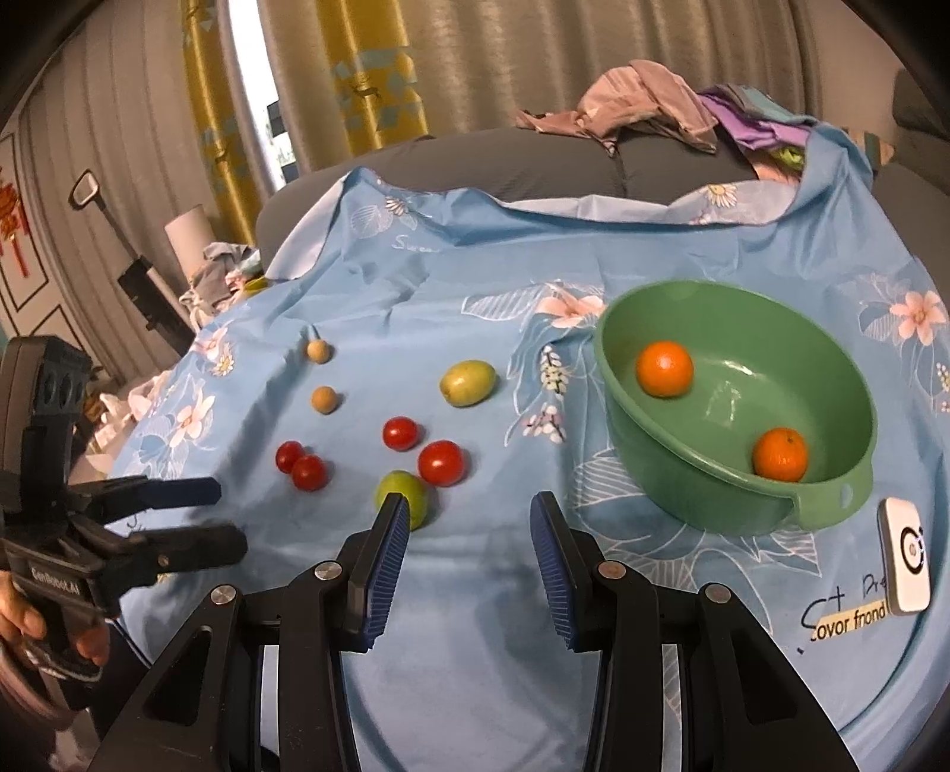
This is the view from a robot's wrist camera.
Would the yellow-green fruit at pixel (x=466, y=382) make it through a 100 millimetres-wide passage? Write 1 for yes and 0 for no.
1
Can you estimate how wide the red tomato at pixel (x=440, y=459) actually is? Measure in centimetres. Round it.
3 centimetres
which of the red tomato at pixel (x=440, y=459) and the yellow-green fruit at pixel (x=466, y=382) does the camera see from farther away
the yellow-green fruit
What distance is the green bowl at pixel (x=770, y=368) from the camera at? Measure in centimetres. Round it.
23 centimetres
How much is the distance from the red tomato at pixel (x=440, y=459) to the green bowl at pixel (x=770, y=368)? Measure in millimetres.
282 millimetres
